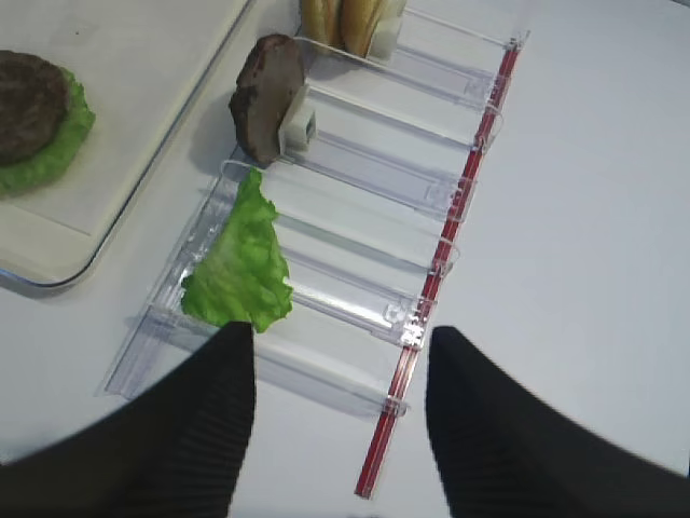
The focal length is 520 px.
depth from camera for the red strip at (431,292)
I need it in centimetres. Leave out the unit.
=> 39.0
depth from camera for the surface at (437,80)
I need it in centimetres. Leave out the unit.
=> 45.9
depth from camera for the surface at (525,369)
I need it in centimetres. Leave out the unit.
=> 37.5
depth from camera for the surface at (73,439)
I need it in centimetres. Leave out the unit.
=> 7.0
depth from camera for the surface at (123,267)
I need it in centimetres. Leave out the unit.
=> 38.0
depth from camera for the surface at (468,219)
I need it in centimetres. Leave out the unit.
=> 41.4
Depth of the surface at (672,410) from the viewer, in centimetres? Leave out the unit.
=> 37.3
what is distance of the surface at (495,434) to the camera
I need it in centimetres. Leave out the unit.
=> 7.5
